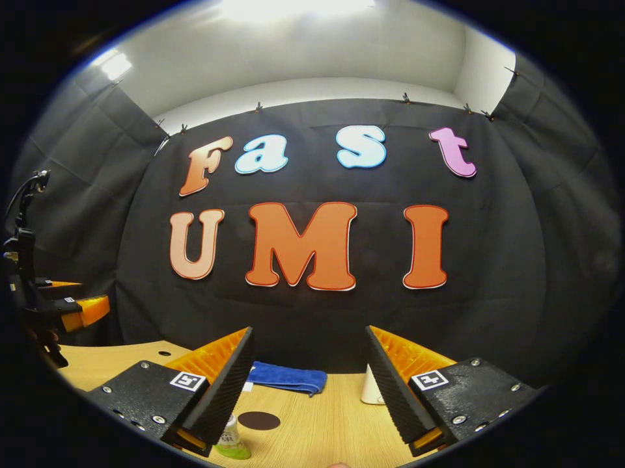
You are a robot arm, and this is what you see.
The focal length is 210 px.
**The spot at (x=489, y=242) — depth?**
52 cm

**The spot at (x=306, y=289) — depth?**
59 cm

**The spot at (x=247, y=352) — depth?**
12 cm

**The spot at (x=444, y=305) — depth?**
51 cm

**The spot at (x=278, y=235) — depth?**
64 cm

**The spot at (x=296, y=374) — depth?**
50 cm

